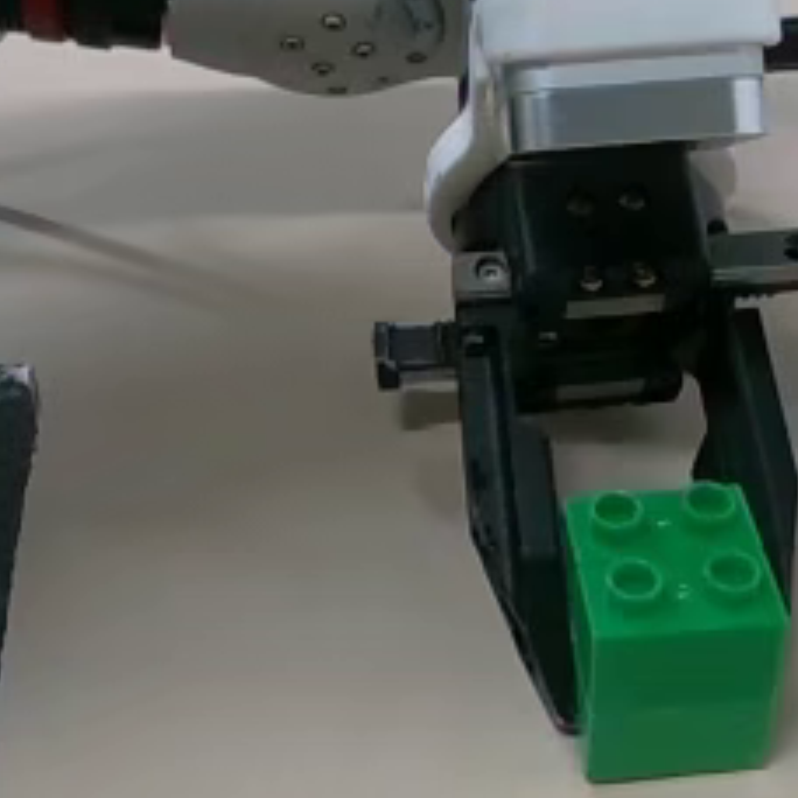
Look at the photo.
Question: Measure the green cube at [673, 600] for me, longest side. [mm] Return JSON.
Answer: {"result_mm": 47}

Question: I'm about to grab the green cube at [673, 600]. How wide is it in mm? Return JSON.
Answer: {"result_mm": 31}

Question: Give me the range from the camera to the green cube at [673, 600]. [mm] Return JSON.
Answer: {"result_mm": 212}

